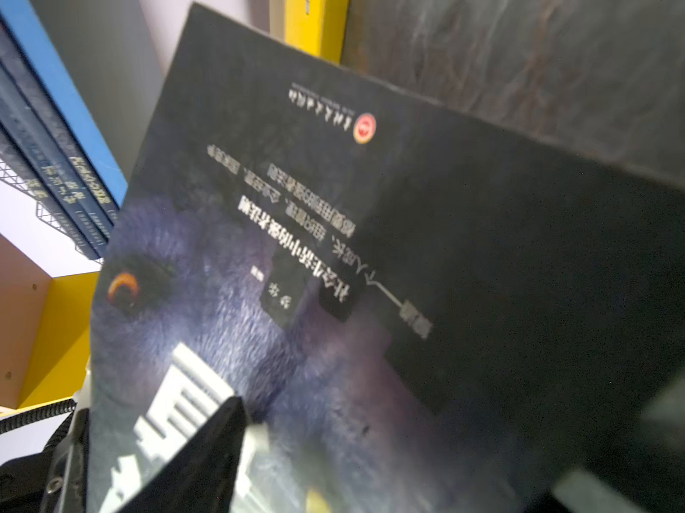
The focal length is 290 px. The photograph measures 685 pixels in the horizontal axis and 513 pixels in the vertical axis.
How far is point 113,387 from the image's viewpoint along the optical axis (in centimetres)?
12.3

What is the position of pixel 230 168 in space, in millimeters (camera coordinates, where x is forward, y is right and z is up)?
(89, -35, 26)

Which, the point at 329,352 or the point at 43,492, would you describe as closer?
the point at 329,352

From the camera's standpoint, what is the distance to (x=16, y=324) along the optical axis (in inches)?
16.49

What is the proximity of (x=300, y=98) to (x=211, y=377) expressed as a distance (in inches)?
3.49

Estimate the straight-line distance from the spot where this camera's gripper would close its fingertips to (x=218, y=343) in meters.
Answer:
0.045

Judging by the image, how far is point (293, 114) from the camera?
0.256 ft

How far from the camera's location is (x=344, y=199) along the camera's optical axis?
0.074 metres

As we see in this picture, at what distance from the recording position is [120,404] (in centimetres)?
12.1

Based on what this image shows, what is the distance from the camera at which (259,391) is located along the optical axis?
9.1cm

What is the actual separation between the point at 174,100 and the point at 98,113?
0.309 feet

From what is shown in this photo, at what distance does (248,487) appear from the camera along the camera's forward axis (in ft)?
0.317

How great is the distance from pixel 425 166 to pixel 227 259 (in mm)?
66

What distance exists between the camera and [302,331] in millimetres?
82

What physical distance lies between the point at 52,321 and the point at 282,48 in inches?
24.33

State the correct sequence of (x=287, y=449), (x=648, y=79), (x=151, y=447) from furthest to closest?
(x=151, y=447)
(x=287, y=449)
(x=648, y=79)

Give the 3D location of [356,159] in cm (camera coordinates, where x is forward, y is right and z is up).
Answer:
(7.1, 0.4, 2.3)

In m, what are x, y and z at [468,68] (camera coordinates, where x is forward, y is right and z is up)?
(0.077, 0.034, 0.048)

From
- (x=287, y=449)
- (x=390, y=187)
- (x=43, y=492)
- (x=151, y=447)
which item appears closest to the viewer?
(x=390, y=187)

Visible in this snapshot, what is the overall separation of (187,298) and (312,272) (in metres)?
0.052

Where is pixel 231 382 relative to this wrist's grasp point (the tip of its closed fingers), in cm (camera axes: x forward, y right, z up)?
(0.0, -3.5, 0.9)

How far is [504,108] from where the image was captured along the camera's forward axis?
0.068m

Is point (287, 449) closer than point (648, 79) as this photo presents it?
No

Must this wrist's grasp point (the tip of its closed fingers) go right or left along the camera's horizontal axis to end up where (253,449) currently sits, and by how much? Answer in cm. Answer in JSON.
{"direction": "left", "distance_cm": 2.8}

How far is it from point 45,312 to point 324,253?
2.055ft

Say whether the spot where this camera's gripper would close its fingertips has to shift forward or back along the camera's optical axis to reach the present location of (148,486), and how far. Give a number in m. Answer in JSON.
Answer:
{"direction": "back", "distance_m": 0.034}

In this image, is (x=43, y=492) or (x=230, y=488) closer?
(x=230, y=488)
